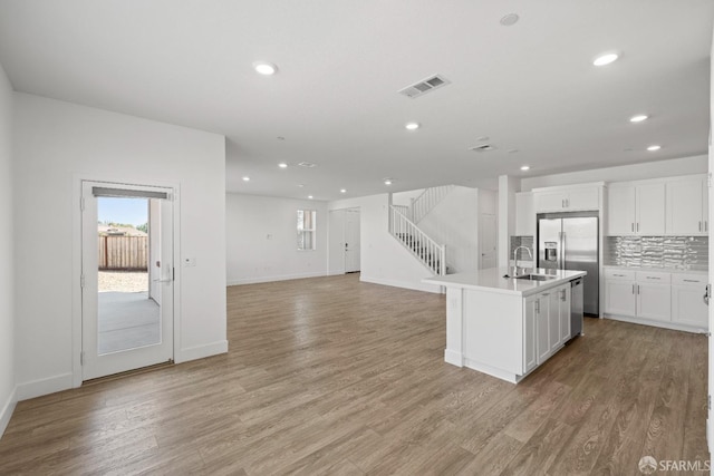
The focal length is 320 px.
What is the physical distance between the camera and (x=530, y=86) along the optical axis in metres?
2.78

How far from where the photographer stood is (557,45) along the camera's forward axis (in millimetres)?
2178

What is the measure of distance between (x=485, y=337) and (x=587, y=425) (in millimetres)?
1092

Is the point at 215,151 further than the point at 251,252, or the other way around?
the point at 251,252

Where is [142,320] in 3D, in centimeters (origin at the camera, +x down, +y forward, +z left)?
(90, 355, 235)

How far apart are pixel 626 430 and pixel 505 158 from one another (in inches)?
157

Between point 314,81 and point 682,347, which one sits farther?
point 682,347

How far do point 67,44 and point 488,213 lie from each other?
29.8 ft

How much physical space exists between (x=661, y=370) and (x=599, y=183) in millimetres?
3324

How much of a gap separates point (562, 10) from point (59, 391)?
4926 mm

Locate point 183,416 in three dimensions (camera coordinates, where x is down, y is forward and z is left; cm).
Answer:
(144, 262, 140)

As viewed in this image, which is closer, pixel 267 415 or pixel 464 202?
pixel 267 415

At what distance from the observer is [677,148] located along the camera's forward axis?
186 inches

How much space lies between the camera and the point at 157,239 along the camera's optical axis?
3.64m

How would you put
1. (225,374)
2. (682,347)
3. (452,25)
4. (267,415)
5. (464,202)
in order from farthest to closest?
1. (464,202)
2. (682,347)
3. (225,374)
4. (267,415)
5. (452,25)

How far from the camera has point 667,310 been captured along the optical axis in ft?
16.2

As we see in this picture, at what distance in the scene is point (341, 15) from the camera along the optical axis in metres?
1.88

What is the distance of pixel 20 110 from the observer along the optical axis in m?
2.87

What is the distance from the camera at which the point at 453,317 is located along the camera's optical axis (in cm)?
369

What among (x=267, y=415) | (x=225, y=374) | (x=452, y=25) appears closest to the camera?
(x=452, y=25)

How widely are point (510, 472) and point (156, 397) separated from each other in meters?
2.90

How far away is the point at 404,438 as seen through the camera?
2314mm

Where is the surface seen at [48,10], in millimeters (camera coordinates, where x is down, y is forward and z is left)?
(-1292, 1841, 1751)
